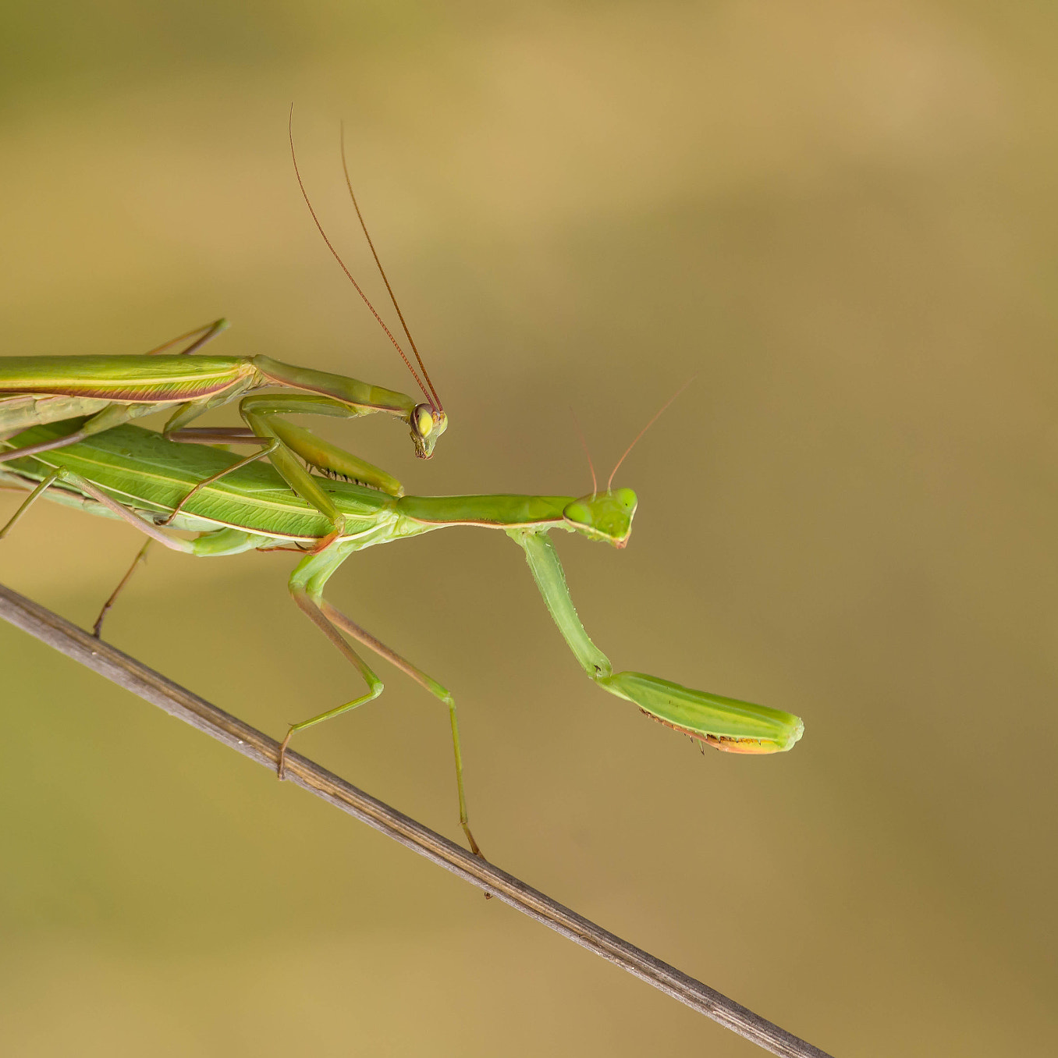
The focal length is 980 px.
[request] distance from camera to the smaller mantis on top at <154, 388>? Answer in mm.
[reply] That's 83 millimeters.
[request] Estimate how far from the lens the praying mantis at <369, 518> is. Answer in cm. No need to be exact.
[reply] I'd say 9 centimeters.
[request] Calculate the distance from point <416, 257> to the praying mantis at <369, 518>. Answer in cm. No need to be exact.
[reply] About 5 centimeters.
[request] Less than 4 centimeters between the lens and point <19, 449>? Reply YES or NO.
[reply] NO
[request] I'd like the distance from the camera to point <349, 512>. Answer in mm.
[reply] About 91 millimeters.
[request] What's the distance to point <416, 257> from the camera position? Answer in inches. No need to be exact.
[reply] The camera is 5 inches from point <416, 257>.
